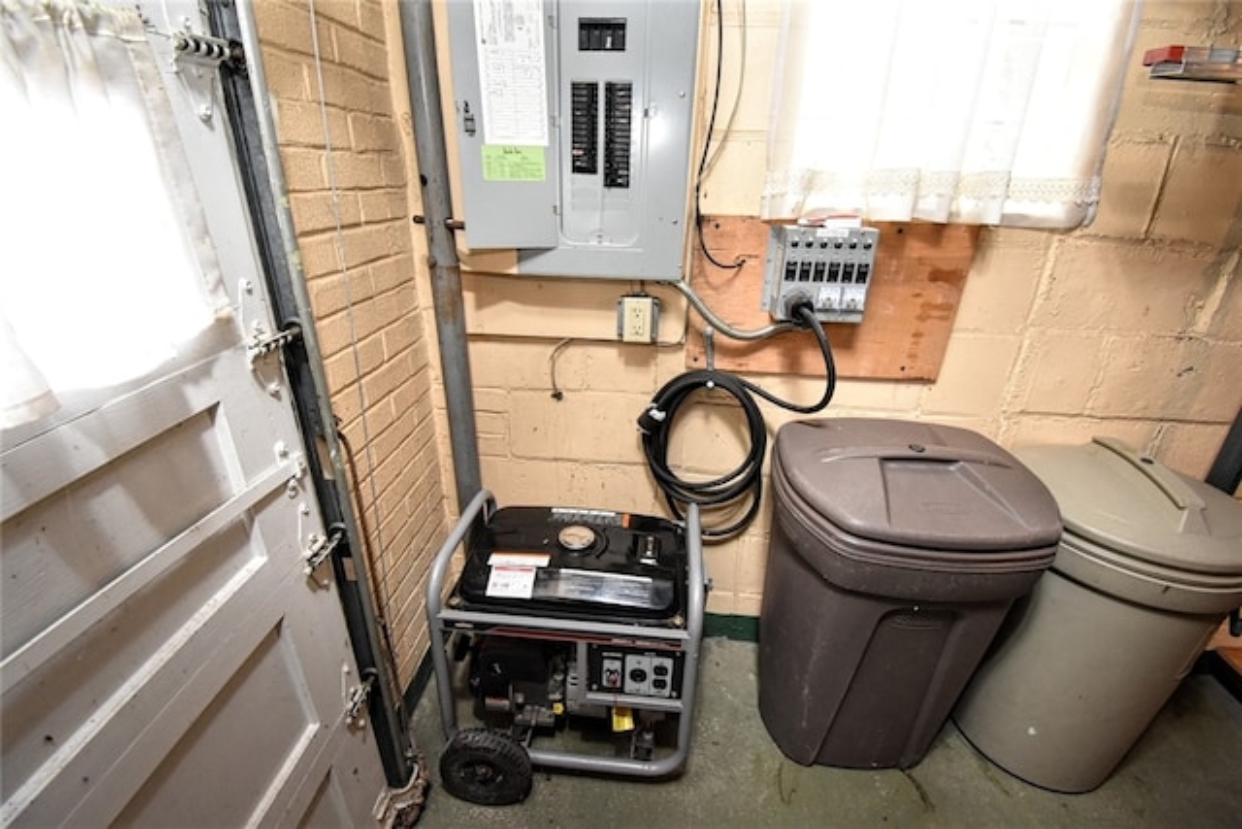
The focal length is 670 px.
Grasp planning: width of the gray electrical panel box seen at (x=819, y=270)?

0.3 metres.

Determine the physical width of the gray trash can with lid seen at (x=887, y=581).

0.5 metres.

What is the true length of the tan trash can seen at (x=1103, y=614), not its size in pixels?

0.8 metres.

Compare the gray trash can with lid seen at (x=887, y=581) with the trash can lid seen at (x=916, y=484) and say which is bigger.

The gray trash can with lid.

